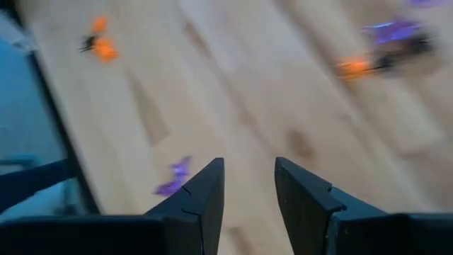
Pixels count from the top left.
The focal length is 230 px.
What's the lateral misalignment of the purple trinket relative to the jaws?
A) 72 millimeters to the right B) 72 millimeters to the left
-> B
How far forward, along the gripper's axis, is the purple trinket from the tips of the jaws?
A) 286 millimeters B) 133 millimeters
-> B
